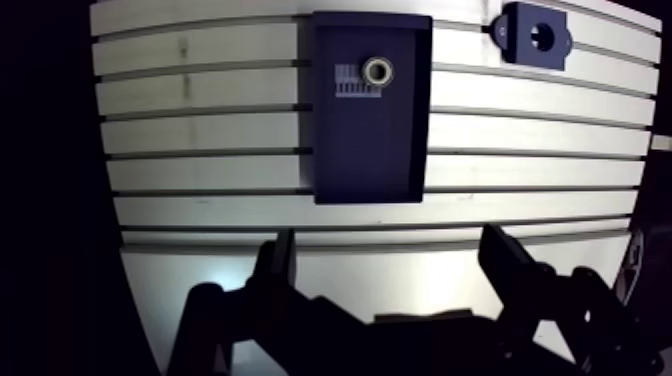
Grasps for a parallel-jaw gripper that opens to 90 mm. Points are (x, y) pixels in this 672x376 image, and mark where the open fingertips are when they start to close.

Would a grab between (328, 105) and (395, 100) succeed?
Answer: No

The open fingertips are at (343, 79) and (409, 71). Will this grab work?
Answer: Yes

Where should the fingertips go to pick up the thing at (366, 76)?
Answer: [[369, 95], [384, 47]]

